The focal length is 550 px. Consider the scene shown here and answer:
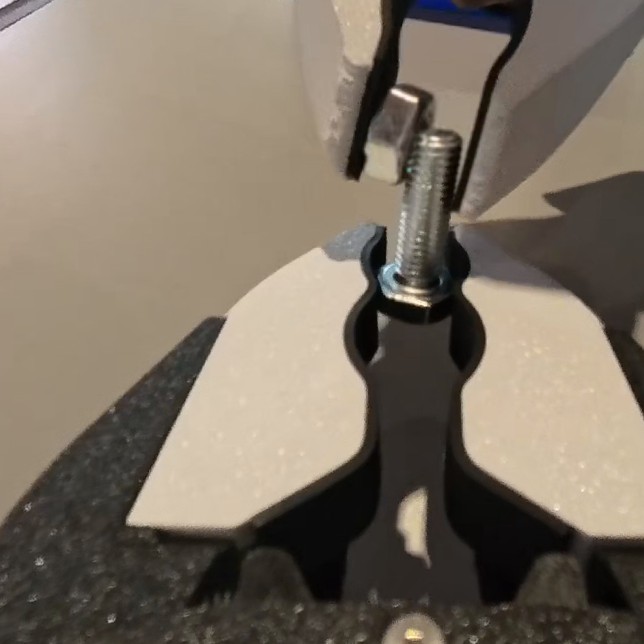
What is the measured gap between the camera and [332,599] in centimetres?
18.2

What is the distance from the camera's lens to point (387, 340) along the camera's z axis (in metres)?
0.236

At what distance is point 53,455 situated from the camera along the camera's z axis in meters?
0.222

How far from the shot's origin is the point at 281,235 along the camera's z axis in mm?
279

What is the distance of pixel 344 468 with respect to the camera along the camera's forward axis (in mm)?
72

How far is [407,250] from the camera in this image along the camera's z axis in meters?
0.105

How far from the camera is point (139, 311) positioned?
0.258 m

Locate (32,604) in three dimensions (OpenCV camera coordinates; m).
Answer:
(-0.028, 0.028, 0.065)

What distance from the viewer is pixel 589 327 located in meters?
0.088

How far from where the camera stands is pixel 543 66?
0.082 meters
